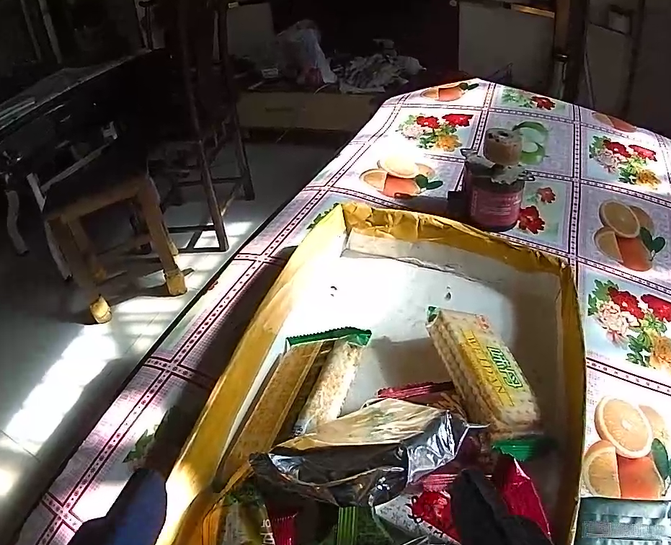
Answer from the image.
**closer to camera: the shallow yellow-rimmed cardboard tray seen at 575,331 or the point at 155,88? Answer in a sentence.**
Out of the shallow yellow-rimmed cardboard tray seen at 575,331 and the point at 155,88, closest to the camera is the shallow yellow-rimmed cardboard tray seen at 575,331.

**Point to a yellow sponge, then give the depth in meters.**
The camera can't see the yellow sponge from here.

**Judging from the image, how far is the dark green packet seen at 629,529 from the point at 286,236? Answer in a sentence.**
The 3D distance between the dark green packet seen at 629,529 and the point at 286,236 comes to 0.34m.

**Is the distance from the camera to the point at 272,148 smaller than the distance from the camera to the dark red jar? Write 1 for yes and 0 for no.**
0

